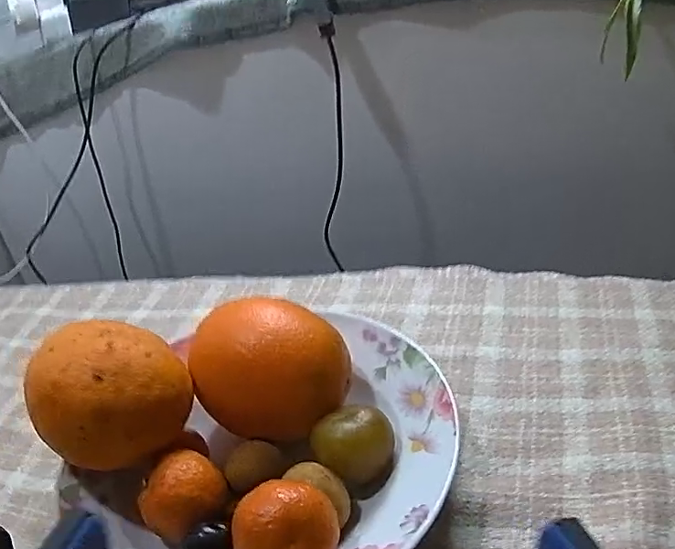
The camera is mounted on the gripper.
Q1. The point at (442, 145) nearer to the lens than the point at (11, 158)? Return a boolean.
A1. True

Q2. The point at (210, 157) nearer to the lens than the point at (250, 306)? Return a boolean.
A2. False

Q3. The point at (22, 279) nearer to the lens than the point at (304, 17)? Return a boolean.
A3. False

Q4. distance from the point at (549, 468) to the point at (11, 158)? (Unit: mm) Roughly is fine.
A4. Somewhere around 650 mm.

